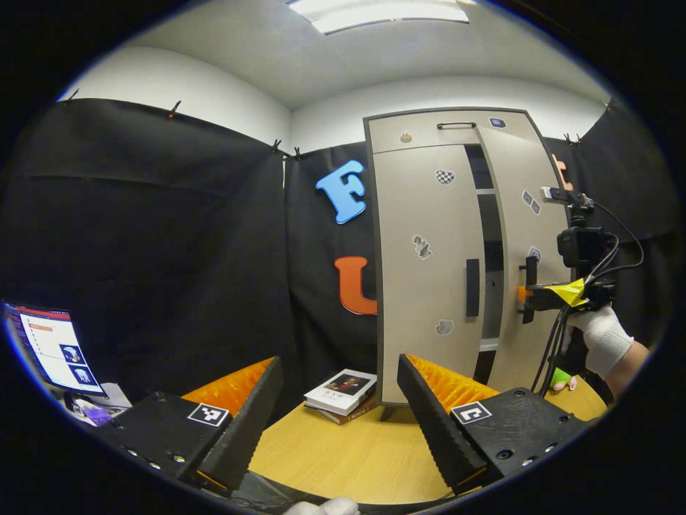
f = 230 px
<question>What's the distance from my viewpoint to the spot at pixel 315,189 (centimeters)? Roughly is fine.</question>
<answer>112 centimeters</answer>
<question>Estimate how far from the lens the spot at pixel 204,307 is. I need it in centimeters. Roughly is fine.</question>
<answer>73 centimeters</answer>
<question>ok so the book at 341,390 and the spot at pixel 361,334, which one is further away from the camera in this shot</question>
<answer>the spot at pixel 361,334</answer>
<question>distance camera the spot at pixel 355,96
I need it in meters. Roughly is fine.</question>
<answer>1.43 meters</answer>
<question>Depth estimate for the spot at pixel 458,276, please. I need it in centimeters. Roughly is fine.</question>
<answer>48 centimeters</answer>
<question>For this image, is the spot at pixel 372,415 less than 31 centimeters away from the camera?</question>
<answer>nope</answer>
